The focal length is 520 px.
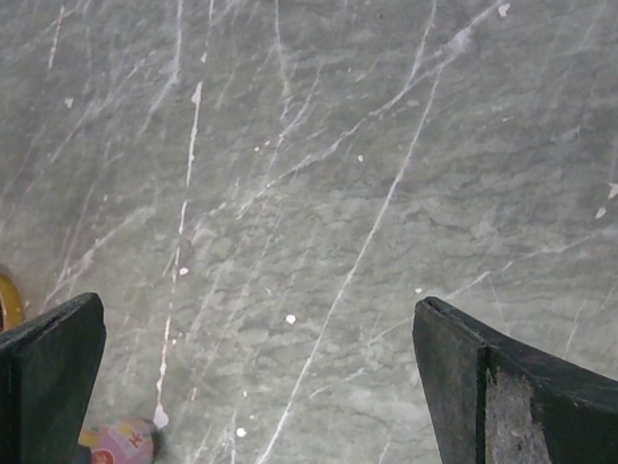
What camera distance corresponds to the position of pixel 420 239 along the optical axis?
0.364m

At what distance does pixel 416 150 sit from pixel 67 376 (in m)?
0.308

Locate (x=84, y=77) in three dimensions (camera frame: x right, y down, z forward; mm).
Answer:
(-244, -168, 555)

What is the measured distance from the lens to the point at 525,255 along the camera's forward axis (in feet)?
1.096

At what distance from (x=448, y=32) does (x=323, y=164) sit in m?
0.131

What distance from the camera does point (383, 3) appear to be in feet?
1.361

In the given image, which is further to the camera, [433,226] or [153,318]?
[153,318]

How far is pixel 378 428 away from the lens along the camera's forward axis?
0.349 metres

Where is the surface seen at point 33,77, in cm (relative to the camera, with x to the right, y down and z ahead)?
(-32.3, -18.1, 59.5)

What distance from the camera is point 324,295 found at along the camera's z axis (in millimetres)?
385

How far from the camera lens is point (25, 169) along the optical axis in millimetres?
567

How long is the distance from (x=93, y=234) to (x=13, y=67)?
27.9 centimetres

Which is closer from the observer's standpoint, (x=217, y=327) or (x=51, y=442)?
(x=51, y=442)

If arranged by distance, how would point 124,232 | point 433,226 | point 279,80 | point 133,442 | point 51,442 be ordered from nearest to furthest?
1. point 51,442
2. point 433,226
3. point 133,442
4. point 279,80
5. point 124,232

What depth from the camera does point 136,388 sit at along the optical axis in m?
0.441

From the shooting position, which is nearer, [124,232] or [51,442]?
[51,442]

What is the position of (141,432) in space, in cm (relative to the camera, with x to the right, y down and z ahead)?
(-13.4, 16.0, 40.6)

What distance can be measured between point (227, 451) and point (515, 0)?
0.387m

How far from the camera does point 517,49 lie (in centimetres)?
36.3

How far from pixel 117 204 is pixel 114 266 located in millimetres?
61

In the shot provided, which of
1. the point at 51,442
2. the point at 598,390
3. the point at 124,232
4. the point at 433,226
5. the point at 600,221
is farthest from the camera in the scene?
the point at 124,232

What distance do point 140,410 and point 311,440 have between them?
6.35 inches

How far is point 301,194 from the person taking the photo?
1.349 ft
